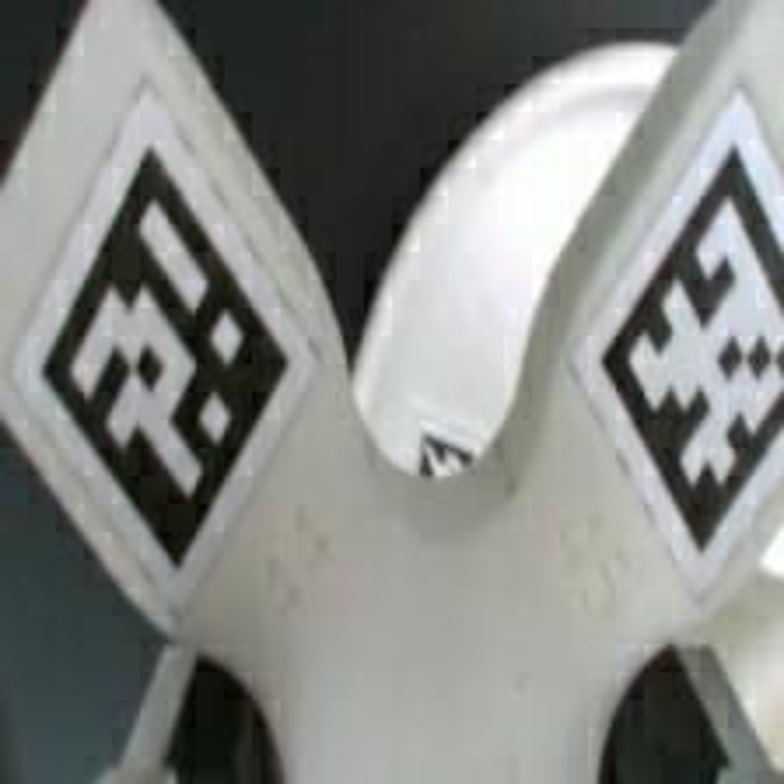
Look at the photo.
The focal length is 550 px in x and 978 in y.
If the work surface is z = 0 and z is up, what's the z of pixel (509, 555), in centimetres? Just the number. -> 13
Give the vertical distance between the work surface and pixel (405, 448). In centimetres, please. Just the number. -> 0
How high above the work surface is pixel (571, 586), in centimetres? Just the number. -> 13
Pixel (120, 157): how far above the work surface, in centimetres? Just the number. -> 13
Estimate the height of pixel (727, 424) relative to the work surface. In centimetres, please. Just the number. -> 14
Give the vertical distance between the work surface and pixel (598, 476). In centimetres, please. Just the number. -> 13
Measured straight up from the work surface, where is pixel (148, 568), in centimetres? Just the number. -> 13
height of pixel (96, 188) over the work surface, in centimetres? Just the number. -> 13
